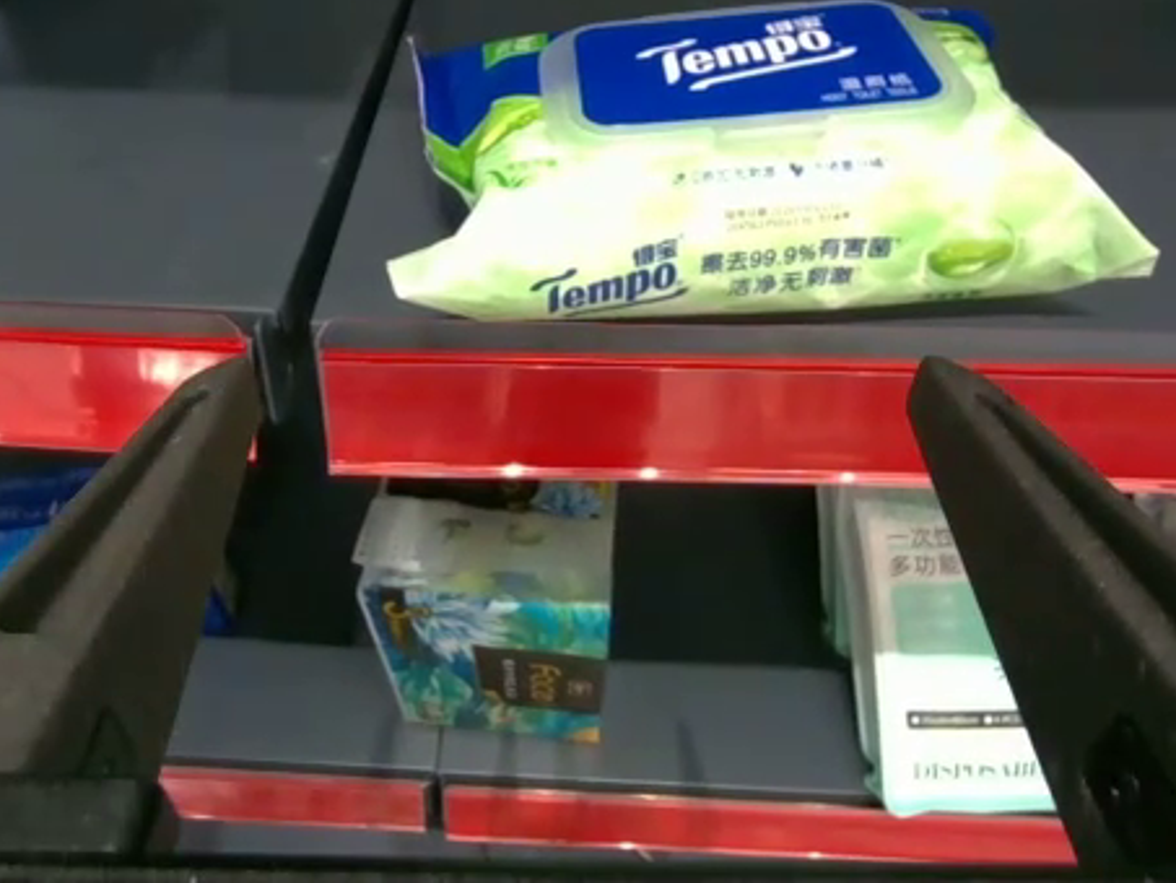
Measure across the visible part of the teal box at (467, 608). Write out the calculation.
Physical size ~ 13.3 cm
Edges: (362, 605), (609, 613)
Size in the image = sqrt((609 - 362)**2 + (613 - 605)**2) = 247 px
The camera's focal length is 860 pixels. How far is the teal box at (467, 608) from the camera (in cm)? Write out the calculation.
Distance from the camera = focal length * physical size / size in the image = 860 * 13.3 / 247 = 46.3 cm
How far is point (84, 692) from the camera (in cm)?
7.5
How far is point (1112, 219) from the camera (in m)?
0.23
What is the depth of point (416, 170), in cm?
30.3
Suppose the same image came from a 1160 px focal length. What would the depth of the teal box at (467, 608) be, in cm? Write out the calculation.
Distance from the camera = focal length * physical size / size in the image = 1160 * 13.3 / 247 = 62.5 cm
